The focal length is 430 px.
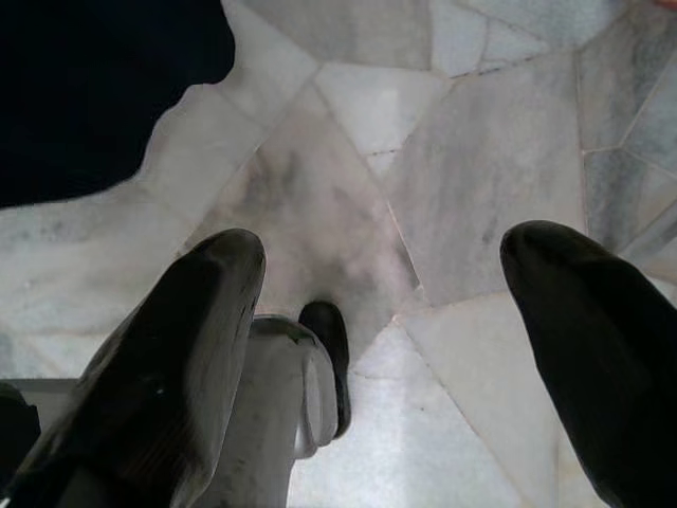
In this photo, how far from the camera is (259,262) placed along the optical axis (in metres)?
0.099

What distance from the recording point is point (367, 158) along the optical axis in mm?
626

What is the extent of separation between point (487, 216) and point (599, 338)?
0.583 metres

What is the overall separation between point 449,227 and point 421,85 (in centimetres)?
21.0

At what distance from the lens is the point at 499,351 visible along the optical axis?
61.9 cm

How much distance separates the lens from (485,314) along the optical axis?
620mm

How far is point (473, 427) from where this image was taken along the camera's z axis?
62.2 centimetres

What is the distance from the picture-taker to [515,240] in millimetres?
95

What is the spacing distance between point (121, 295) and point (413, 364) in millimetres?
452

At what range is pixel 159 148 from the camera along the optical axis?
2.101ft

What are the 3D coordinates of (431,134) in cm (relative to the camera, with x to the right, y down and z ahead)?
(13.2, -16.5, 62.2)

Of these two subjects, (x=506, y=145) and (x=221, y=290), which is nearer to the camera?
(x=221, y=290)

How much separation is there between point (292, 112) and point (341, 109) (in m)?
0.072

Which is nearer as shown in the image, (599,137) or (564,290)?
(564,290)

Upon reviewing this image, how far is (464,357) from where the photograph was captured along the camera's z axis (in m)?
0.622

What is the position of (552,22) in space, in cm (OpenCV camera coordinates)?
(30.5, -32.3, 61.2)

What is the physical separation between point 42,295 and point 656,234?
33.36 inches

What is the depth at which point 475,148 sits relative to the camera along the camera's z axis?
24.40 inches

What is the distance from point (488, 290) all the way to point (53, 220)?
66.4 centimetres

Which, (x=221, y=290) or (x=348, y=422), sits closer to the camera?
(x=221, y=290)

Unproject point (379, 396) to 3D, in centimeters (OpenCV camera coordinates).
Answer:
(5.7, 21.9, 63.0)
